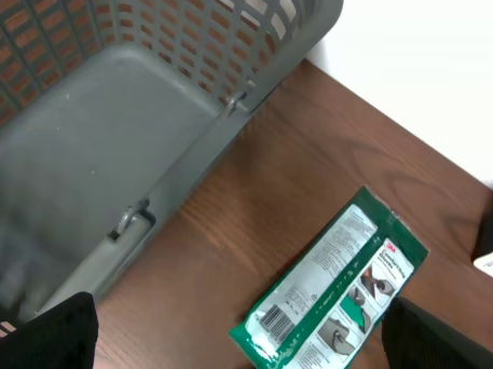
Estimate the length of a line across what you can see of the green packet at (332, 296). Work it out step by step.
True span ≈ 13.1 cm
Endpoints: (296, 264), (371, 331)
Span in the image = √((371 - 296)² + (331 - 264)²) = 101 px
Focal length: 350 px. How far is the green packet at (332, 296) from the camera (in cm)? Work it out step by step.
Depth = focal length × true span / span in the image = 350 × 13.1 / 101 = 45.4 cm
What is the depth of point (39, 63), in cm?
43.3
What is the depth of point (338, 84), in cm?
59.8
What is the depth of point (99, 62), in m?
0.498
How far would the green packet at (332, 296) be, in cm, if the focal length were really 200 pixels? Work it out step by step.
Depth = focal length × true span / span in the image = 200 × 13.1 / 101 = 25.9 cm
